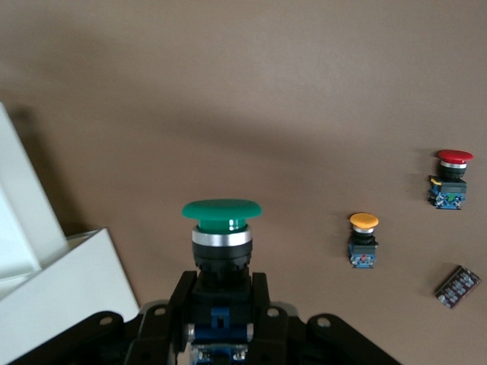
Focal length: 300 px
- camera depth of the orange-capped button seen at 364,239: 0.434 metres.
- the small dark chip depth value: 0.440 metres.
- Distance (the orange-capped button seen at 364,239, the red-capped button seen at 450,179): 0.141 metres.
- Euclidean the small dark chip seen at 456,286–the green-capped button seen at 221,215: 0.456 metres.
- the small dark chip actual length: 0.064 metres.
